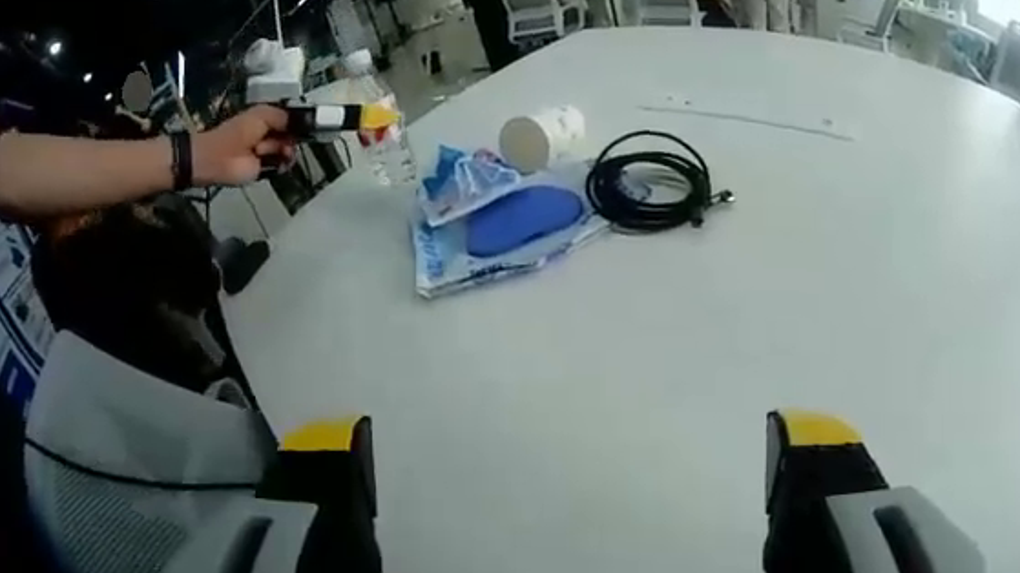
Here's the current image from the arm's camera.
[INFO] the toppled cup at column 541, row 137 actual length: 9.7 cm
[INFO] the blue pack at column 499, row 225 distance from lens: 34.0 cm
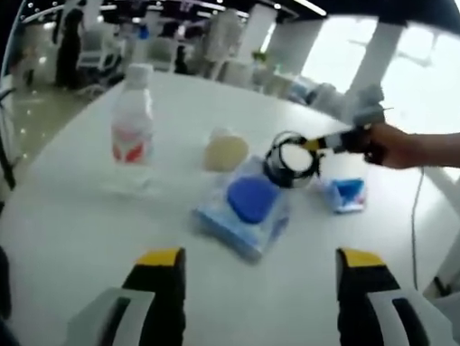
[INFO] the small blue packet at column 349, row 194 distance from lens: 41.4 cm
